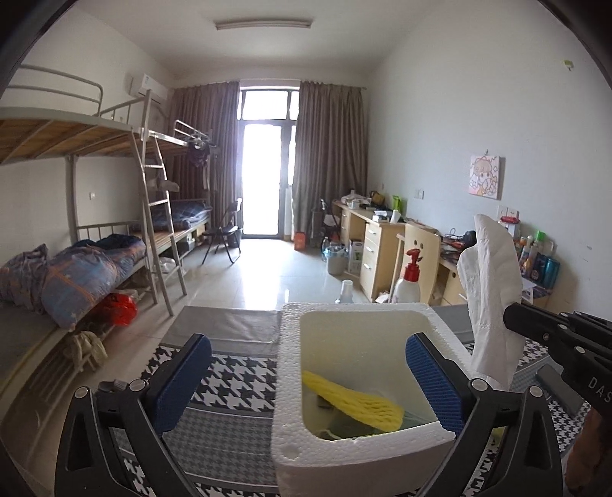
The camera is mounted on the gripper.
Query: The surface at 135,139 and the surface at 350,132: distance in feet?
Result: 10.3 feet.
Query: The surface at 153,346 and the surface at 113,182: distance in feet?
Result: 7.0 feet.
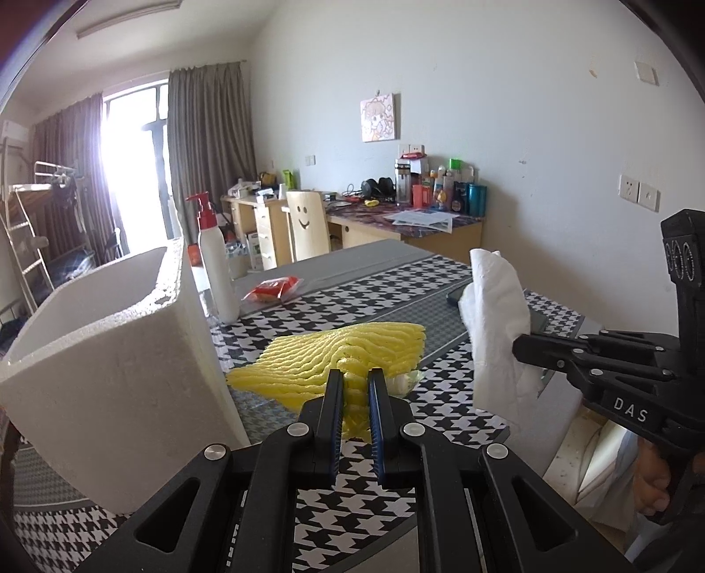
Query: The surface at 252,97 and the surface at 391,367: distance in feet?
Result: 13.4 feet.
Query: The surface at 396,466 and the surface at 181,217: distance in feet?
Result: 12.5 feet.
